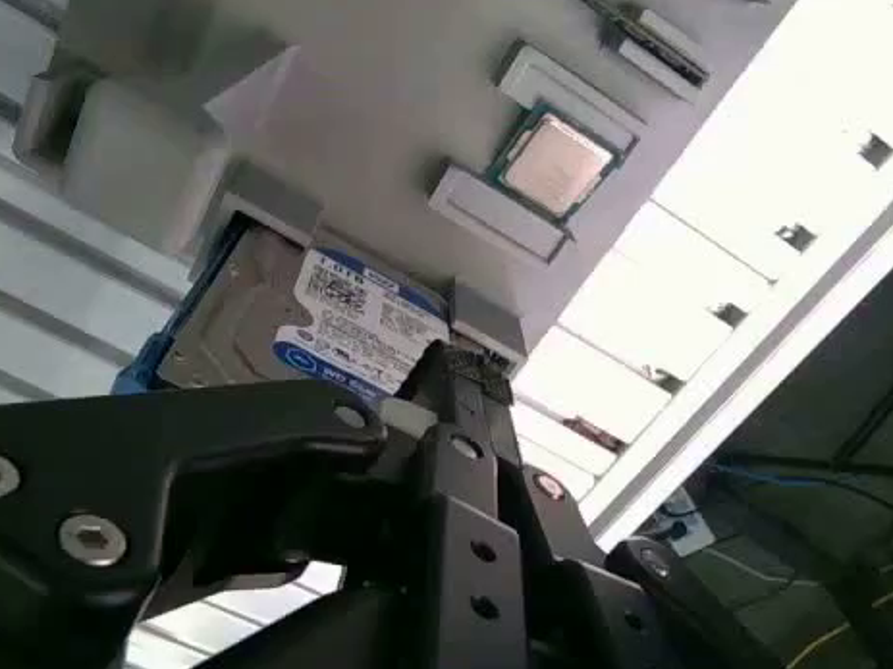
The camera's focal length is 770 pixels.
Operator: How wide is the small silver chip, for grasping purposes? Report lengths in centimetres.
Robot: 3.3
